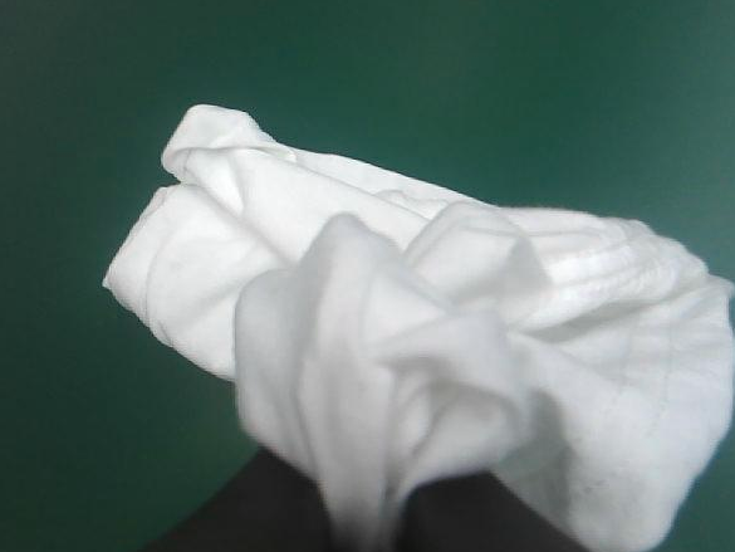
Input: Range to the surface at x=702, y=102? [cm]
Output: about 25.8 centimetres
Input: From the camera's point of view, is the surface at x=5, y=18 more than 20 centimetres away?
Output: yep
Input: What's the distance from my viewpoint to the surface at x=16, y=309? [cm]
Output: about 41.7 centimetres
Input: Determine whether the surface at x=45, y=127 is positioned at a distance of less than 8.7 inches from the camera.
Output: nope
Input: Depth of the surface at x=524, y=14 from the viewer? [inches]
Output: about 11.9 inches
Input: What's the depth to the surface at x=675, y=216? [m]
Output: about 0.254 metres
